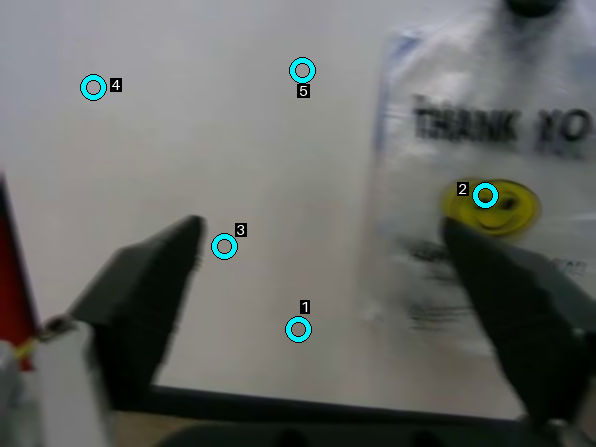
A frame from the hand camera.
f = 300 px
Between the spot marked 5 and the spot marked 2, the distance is 11.2 inches.
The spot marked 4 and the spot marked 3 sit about 10.5 inches from each other.
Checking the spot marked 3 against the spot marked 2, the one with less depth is the spot marked 2.
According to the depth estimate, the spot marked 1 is 21.0 inches from the camera.
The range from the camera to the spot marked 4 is 17.9 inches.
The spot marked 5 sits 16.9 inches from the camera.
